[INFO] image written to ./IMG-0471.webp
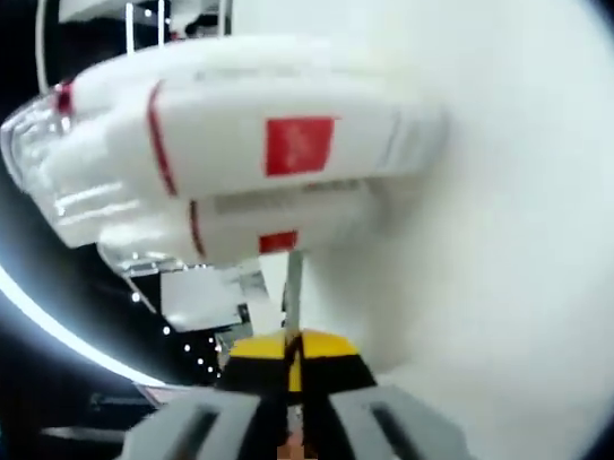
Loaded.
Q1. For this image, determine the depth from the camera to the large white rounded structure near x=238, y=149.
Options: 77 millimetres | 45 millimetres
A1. 45 millimetres

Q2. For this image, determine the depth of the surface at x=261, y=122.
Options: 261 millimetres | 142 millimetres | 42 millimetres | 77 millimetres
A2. 42 millimetres

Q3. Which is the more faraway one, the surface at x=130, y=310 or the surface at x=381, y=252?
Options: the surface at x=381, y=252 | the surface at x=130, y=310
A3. the surface at x=130, y=310

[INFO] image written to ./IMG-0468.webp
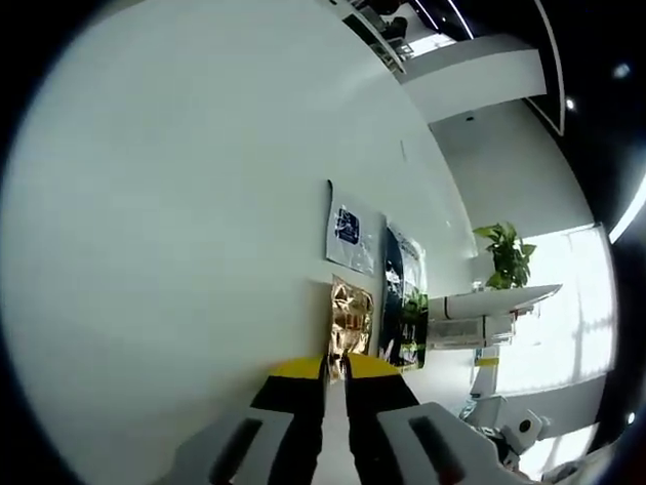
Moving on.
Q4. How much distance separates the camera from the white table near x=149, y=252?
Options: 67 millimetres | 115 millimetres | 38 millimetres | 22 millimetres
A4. 67 millimetres

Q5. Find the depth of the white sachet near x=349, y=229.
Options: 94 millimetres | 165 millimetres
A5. 165 millimetres

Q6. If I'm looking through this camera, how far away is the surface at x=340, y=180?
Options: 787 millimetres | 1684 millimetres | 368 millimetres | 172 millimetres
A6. 172 millimetres

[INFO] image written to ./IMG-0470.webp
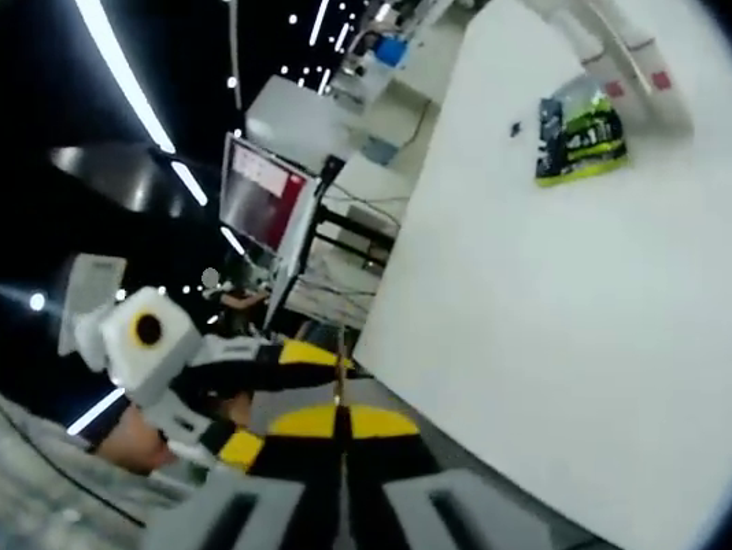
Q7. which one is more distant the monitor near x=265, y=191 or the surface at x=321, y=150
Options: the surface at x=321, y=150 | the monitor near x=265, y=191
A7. the surface at x=321, y=150

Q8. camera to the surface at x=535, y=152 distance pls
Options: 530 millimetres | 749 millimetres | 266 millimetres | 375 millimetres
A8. 266 millimetres

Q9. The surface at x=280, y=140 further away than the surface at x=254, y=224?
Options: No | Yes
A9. Yes

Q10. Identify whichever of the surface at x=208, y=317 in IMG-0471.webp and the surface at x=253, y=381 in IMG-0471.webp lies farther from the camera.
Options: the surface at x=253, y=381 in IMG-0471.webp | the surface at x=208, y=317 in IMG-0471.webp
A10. the surface at x=208, y=317 in IMG-0471.webp

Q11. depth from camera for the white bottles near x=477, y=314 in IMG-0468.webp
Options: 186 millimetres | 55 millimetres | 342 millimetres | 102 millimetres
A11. 186 millimetres

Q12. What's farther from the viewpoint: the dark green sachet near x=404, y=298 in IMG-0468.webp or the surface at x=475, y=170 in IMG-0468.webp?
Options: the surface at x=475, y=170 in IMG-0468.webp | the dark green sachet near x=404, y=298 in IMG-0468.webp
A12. the surface at x=475, y=170 in IMG-0468.webp

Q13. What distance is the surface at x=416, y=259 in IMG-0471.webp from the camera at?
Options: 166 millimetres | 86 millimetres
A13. 86 millimetres

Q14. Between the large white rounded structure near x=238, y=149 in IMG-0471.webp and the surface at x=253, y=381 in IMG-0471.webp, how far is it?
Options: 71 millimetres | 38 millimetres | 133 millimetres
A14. 71 millimetres

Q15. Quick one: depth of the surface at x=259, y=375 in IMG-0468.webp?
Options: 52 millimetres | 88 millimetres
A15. 88 millimetres

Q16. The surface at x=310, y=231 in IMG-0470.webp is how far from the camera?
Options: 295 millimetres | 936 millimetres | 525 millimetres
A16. 525 millimetres

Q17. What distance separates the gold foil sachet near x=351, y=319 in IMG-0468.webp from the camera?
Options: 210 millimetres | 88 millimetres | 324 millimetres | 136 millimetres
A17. 136 millimetres

